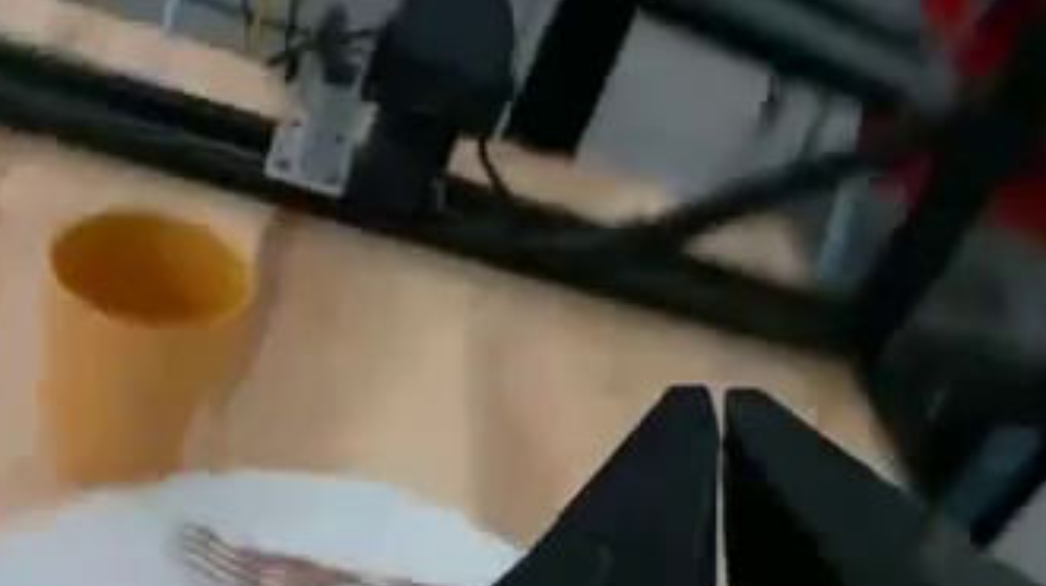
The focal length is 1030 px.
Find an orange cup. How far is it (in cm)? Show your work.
Position in the image: (153, 286)
Opposite edges: (139, 480), (153, 214)
Size in pixels = √((153 - 139)² + (480 - 214)²) = 266 px
Real size ≈ 11.9 cm
Distance from the camera = focal length × real size / size in pixels = 1030 × 11.9 / 266 = 46.1 cm
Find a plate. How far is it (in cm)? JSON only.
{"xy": [77, 574], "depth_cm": 40.0}
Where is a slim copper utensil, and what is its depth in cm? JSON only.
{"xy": [280, 578], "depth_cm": 43.5}
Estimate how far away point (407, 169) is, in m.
0.655
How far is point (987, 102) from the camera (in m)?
0.679
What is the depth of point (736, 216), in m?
0.783
